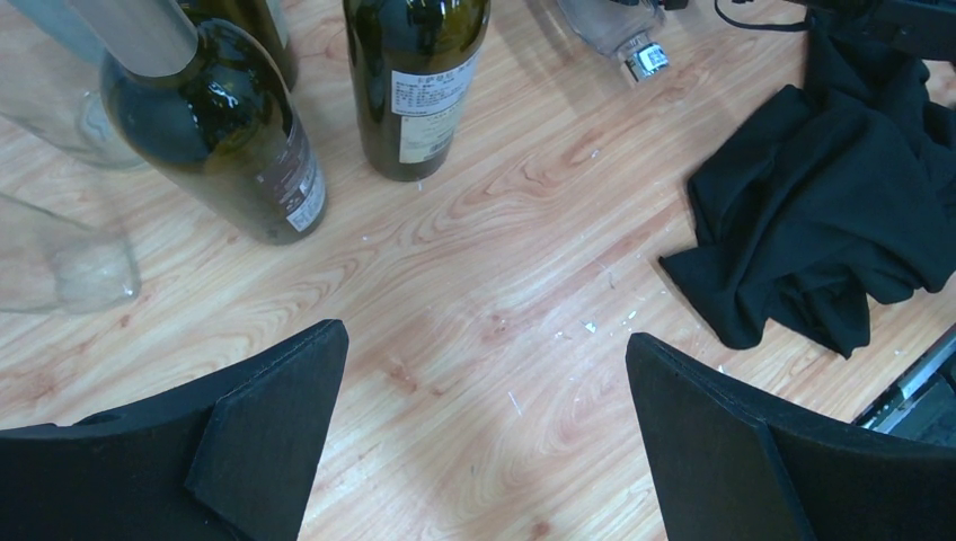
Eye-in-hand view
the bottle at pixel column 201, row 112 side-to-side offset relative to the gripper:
118 mm left
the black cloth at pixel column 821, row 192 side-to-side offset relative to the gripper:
274 mm right
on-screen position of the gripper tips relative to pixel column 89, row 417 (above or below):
above
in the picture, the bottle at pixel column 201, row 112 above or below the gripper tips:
above
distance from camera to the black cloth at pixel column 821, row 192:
399 mm
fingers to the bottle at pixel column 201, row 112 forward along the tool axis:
94 mm
